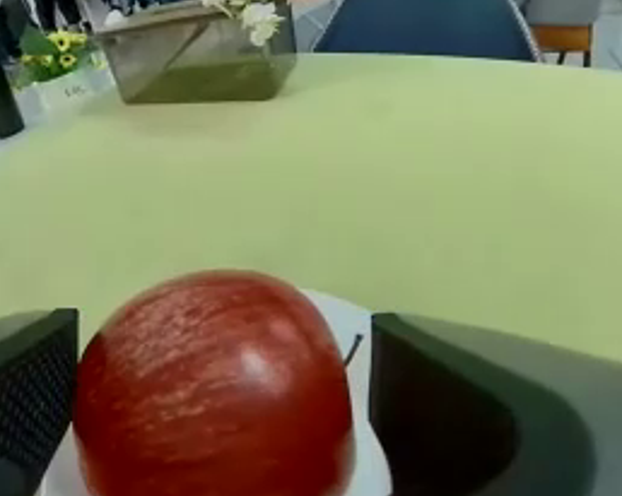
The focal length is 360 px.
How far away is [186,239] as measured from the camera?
8.79 inches

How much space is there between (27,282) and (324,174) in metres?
0.219

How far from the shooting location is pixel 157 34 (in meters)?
0.307

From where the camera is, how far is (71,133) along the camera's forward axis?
34.2 cm

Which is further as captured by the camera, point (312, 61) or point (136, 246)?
point (312, 61)

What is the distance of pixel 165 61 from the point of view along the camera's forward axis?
331 millimetres

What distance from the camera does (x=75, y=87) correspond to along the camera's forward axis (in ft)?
2.116

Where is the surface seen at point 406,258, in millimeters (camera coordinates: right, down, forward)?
(52, 7, 207)

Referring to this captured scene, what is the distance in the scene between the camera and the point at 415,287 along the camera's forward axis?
19.5cm

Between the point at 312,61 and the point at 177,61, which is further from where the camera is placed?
the point at 312,61

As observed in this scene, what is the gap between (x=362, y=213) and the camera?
233 mm

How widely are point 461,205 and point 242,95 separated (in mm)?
243

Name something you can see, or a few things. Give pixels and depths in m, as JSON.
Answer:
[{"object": "red apple", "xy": [215, 405], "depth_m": 0.070}]

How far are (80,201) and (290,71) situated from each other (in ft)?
0.879

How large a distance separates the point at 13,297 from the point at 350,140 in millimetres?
272

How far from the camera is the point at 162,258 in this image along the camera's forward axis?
21.3 cm

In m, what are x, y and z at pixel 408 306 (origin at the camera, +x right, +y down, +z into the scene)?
(0.047, 0.029, 0.187)
